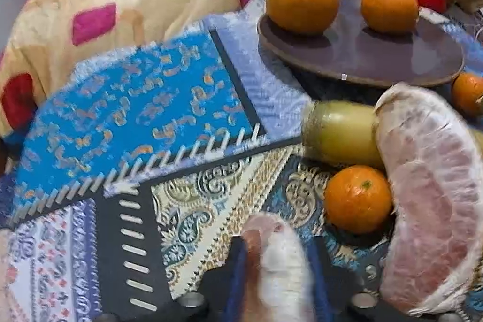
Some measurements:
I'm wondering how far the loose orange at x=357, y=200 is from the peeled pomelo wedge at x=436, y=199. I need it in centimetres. ~3.6 centimetres
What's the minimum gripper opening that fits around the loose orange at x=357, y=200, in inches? Roughly 1.3 inches.
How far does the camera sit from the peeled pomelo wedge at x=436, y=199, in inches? That's 4.5 inches.
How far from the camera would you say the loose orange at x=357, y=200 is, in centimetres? Roughly 12.6 centimetres.
